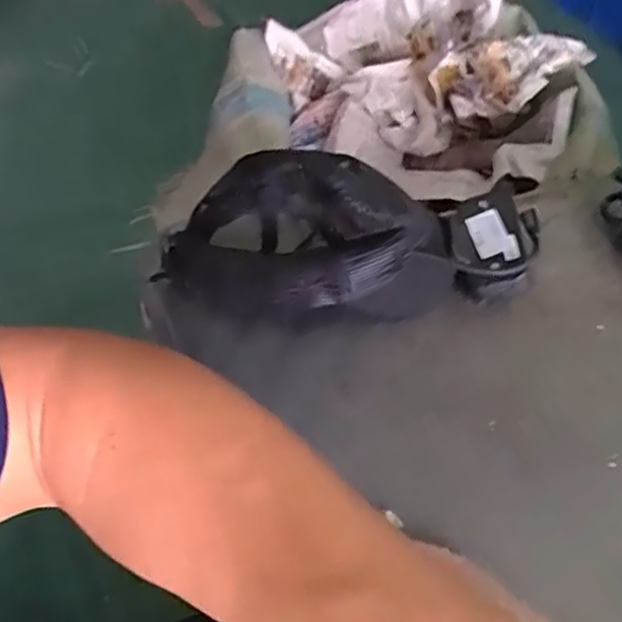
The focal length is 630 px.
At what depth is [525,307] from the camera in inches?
19.88

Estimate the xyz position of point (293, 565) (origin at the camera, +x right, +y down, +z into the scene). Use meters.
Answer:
(-0.005, 0.077, 0.189)

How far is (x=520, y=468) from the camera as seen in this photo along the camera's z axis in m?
0.43

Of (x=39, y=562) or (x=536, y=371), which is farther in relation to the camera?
(x=39, y=562)

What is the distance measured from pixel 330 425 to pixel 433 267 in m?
0.15

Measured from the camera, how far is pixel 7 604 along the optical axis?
3.337ft

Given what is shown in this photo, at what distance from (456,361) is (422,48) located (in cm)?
78.0

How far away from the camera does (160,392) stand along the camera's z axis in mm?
238

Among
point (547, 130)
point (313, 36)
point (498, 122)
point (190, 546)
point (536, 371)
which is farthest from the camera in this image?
point (313, 36)

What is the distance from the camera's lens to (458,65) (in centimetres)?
85.5

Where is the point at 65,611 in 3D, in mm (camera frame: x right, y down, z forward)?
(-403, 493, 1028)

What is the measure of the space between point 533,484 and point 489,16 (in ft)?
2.66

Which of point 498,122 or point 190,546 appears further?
point 498,122

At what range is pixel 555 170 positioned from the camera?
31.06 inches

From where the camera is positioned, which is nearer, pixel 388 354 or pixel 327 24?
pixel 388 354

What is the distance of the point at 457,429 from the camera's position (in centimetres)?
44.0

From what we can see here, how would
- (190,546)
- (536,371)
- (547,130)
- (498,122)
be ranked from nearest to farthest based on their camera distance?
(190,546)
(536,371)
(547,130)
(498,122)

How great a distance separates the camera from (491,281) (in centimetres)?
48.6

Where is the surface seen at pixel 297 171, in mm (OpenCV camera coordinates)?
(-10, -106, 481)

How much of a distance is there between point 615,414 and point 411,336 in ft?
0.51

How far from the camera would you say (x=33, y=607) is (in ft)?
3.36

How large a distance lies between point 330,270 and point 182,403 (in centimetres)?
25.2

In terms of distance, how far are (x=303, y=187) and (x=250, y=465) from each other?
12.65 inches
